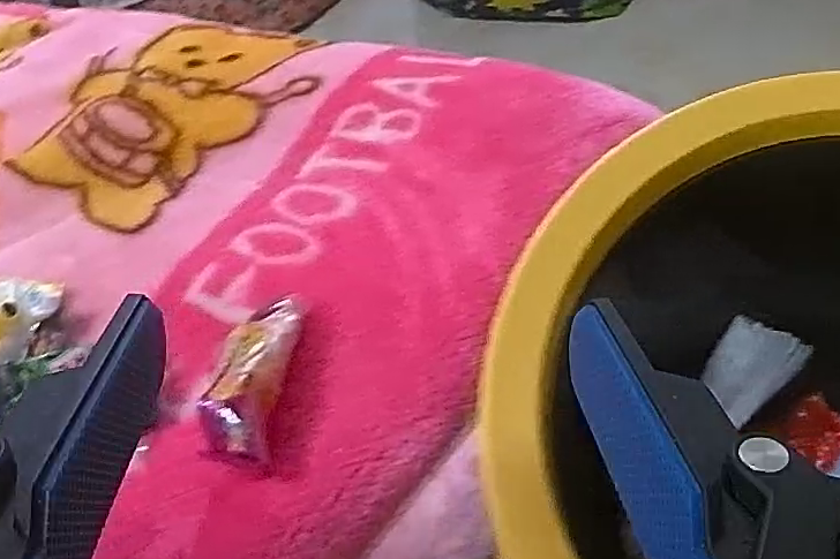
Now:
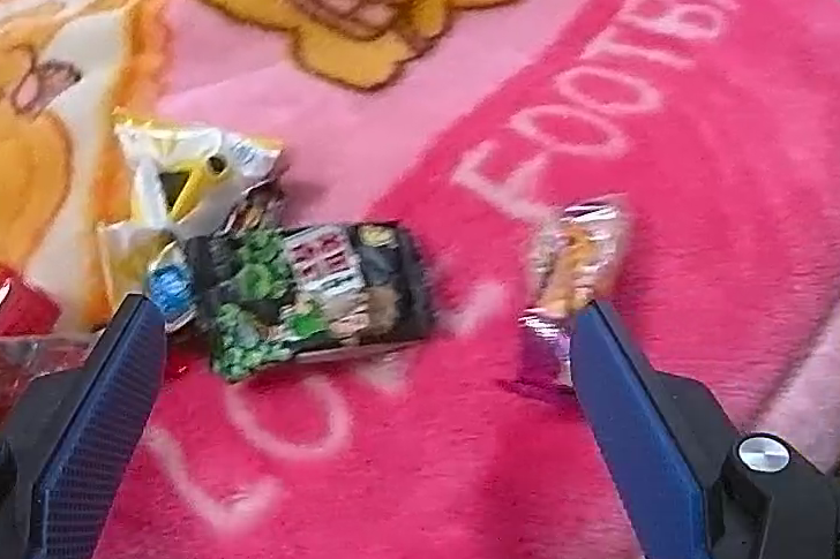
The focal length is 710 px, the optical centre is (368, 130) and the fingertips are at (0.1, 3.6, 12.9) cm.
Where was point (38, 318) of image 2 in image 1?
out of view
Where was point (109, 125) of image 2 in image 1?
out of view
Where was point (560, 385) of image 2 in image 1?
[235, 452]
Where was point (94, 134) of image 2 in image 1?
out of view
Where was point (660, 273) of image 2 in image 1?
[337, 354]
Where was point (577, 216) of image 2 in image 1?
[262, 318]
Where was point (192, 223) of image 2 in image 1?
out of view
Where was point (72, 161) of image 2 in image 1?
out of view
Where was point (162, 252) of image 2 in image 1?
out of view
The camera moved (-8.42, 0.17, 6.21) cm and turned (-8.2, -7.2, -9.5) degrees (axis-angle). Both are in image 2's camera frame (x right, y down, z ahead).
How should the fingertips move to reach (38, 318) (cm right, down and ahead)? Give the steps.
Match in image 1: out of view, so can't triangulate
Depth ≈ 23.6 cm
Right of the camera ≈ -12.2 cm
Down from the camera ≈ 7.0 cm
From the fingertips = (right, down, depth) - fingertips = (-12.2, 7.0, 23.6) - (0.1, 3.6, 12.9) = (-12.3, 3.4, 10.7) cm
Is that point where the fingertips would close? no
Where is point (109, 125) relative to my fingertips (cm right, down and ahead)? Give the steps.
Match in image 1: out of view, so can't triangulate
Depth ≈ 34.3 cm
Right of the camera ≈ -13.2 cm
Down from the camera ≈ -0.3 cm
From the fingertips = (right, down, depth) - fingertips = (-13.2, -0.3, 34.3) - (0.1, 3.6, 12.9) = (-13.3, -3.9, 21.4) cm
Is that point where the fingertips would close? no
